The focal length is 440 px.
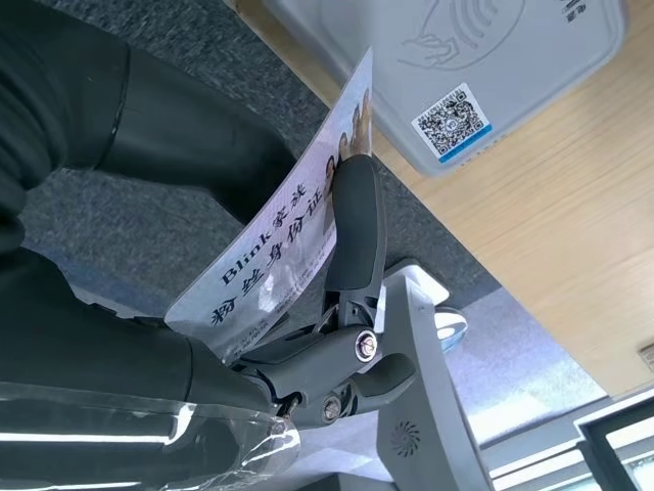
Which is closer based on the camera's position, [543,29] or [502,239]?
[543,29]

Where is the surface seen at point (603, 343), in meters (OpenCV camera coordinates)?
(0.252, 0.089, 0.395)

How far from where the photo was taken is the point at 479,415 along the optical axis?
8.860 feet

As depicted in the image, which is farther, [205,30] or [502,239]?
[205,30]

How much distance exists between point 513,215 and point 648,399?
3.45m

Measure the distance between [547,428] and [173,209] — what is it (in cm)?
302.4

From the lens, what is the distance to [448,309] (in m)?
1.71

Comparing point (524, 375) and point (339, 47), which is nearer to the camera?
point (339, 47)

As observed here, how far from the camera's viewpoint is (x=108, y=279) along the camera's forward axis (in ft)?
4.25

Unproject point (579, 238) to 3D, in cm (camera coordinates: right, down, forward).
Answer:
(15.9, -0.4, 27.5)

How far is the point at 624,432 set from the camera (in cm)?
294.1

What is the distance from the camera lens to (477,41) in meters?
0.14

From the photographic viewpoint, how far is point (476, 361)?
2.13 metres

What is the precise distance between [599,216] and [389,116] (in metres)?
0.18

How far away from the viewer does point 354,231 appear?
0.13 m

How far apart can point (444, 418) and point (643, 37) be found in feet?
3.88

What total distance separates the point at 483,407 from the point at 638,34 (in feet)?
9.10

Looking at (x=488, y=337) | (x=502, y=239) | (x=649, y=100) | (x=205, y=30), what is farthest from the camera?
(x=488, y=337)

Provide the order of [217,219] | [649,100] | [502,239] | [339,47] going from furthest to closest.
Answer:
1. [217,219]
2. [502,239]
3. [649,100]
4. [339,47]

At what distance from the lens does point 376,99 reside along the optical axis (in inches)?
5.94

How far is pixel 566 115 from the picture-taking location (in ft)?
0.67

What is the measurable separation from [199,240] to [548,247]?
1075mm

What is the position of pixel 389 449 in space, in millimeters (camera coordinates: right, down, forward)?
(173, 561, 1197)
